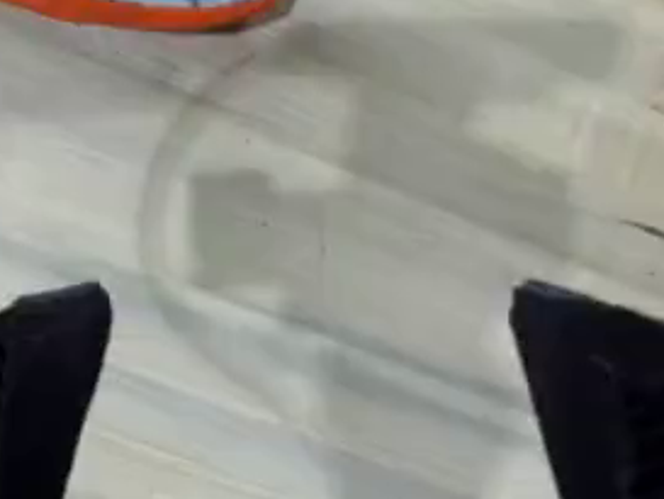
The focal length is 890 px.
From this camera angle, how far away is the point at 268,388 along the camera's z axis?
0.487 m

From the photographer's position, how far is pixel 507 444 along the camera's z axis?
0.508 metres

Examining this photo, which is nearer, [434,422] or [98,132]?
[98,132]

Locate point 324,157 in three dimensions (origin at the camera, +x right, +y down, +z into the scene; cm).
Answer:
(-0.4, -4.8, 46.3)

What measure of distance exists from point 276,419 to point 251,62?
0.637 feet

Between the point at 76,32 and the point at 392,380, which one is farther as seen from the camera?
the point at 392,380

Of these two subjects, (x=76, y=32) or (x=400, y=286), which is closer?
(x=76, y=32)

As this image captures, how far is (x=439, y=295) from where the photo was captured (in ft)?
1.591

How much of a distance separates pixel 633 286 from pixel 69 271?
1.001 feet

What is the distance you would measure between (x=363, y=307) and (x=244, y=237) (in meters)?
0.075

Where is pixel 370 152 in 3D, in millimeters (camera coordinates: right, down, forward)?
(20, -51, 465)

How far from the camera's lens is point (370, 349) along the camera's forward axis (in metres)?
0.488

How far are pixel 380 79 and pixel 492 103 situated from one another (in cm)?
6.0

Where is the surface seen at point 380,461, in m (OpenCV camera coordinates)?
(0.027, 0.119, 0.503)

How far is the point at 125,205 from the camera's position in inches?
18.03

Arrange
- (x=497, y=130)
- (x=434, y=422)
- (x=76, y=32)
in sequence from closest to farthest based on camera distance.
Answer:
1. (x=76, y=32)
2. (x=497, y=130)
3. (x=434, y=422)

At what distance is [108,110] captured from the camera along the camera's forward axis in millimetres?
447

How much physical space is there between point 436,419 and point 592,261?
0.122 metres

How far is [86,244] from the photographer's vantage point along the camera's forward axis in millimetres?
460

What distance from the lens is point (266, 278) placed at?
474 millimetres

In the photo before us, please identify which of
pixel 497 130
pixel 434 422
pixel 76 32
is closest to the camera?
pixel 76 32

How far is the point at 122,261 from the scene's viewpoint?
0.464m

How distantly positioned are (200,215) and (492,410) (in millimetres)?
196
